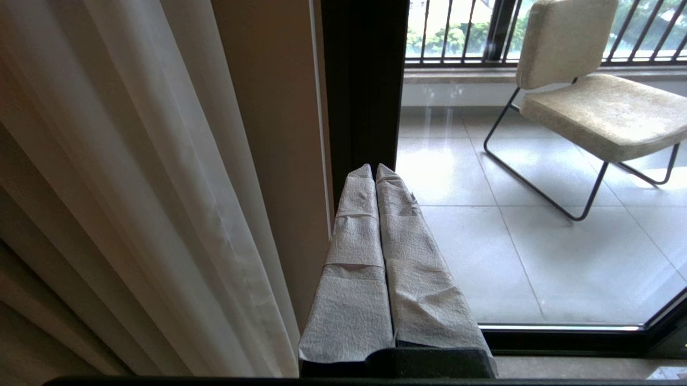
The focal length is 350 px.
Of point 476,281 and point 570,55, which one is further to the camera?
point 570,55

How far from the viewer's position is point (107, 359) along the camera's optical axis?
0.578 metres

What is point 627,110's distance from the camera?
4.544 feet

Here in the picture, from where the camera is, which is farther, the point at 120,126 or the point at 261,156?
the point at 261,156

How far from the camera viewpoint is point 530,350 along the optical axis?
1.116 m

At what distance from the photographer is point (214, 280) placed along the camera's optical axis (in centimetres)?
46.4

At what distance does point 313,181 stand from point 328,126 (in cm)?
9.3

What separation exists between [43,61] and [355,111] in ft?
1.341

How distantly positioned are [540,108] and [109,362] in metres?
1.582

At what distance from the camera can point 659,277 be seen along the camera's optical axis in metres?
1.110

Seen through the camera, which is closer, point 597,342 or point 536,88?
point 597,342

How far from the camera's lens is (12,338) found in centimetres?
49.5

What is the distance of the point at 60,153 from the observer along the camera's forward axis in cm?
30.3

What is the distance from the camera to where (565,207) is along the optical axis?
1.293 m

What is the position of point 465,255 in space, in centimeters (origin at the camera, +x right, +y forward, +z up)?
(40.1, 119.7, -17.4)

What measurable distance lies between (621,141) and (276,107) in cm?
133.3

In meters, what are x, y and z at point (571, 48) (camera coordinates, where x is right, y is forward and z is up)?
(0.972, 1.503, 0.680)

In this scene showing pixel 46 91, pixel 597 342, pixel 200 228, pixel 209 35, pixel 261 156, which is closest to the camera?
pixel 46 91

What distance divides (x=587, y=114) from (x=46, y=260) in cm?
164.1

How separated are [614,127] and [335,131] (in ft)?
4.130

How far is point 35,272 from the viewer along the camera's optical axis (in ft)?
1.529

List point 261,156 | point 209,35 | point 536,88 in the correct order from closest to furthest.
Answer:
point 209,35 → point 261,156 → point 536,88

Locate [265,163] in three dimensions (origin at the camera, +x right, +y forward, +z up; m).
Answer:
(-0.114, 0.493, 0.058)
